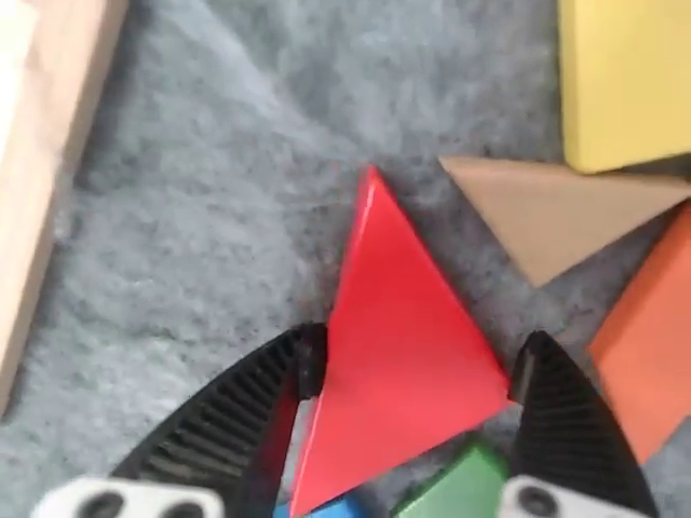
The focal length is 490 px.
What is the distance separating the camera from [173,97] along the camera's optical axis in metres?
0.094

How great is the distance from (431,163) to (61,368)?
10.4 centimetres

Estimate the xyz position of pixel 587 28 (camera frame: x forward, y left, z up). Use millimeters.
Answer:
(79, -37, 37)

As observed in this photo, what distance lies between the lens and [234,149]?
0.321 ft

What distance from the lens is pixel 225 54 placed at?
8.4 centimetres

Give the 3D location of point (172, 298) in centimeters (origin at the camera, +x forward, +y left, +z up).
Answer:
(11.4, 4.3, -0.9)

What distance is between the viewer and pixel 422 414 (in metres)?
0.120

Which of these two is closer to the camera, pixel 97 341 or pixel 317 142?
pixel 317 142

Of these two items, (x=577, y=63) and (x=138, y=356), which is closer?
(x=577, y=63)

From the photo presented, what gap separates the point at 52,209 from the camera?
0.314 ft

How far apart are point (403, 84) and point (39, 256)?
0.082 meters

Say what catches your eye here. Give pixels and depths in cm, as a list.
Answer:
- red triangle (401, 357): 11.3 cm
- tan triangle (552, 217): 9.5 cm

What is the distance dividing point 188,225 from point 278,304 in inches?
1.06

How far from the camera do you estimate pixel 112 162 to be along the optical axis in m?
0.100

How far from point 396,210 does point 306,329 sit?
0.035 metres

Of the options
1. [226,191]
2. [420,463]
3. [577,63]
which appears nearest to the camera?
[577,63]

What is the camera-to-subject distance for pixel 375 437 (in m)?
0.122

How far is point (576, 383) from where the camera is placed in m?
0.098
